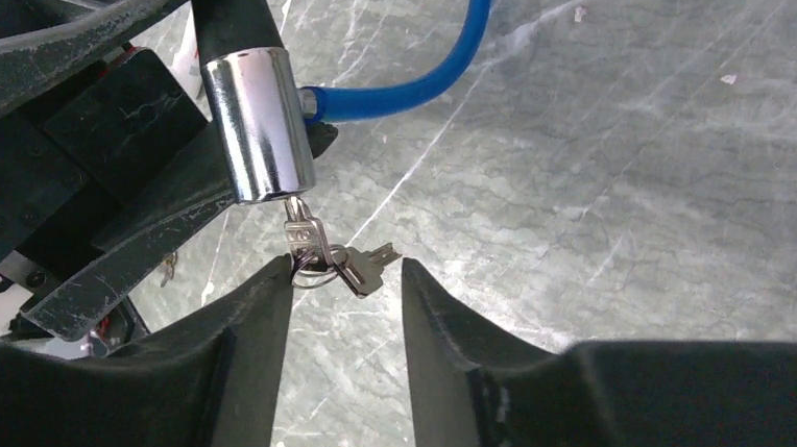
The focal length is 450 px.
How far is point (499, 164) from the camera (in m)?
0.263
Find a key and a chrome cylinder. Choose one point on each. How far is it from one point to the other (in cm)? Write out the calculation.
Key: at (304, 227), depth ≈ 13.0 cm
Chrome cylinder: at (248, 77), depth ≈ 11.7 cm
Offset across the image ≈ 4.1 cm
Depth offset = 13.0 - 11.7 = 1.3 cm
Total distance = √(offset across the image² + depth offset²) = √(4.1² + 1.3²) = 4.3 cm
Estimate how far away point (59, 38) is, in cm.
11.0
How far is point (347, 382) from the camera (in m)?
0.336
